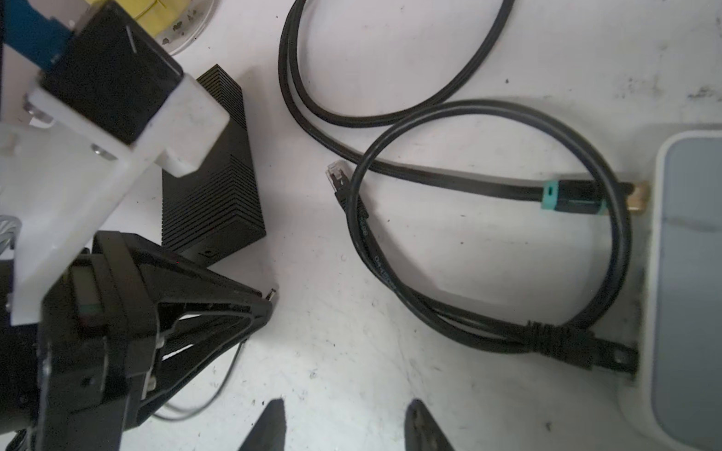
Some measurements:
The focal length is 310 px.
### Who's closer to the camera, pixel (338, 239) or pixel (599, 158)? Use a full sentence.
Between pixel (338, 239) and pixel (599, 158), the one closer to the camera is pixel (599, 158).

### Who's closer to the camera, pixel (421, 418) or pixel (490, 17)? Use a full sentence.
Between pixel (421, 418) and pixel (490, 17), the one closer to the camera is pixel (421, 418).

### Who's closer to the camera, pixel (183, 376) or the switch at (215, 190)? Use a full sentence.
Between pixel (183, 376) and the switch at (215, 190), the one closer to the camera is pixel (183, 376).

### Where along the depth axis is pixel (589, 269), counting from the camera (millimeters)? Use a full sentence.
Looking through the camera, pixel (589, 269) is about 137 mm away.

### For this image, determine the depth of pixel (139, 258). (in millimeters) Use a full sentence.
Pixel (139, 258) lies at roughly 135 mm from the camera.

